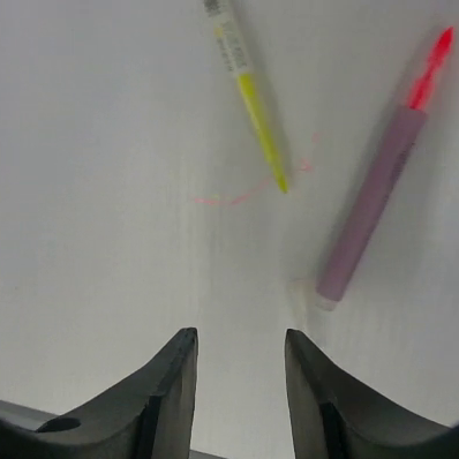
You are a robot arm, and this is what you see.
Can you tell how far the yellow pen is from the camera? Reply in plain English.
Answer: Around 15.9cm.
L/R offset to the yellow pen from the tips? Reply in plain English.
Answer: Probably 0.3cm to the left.
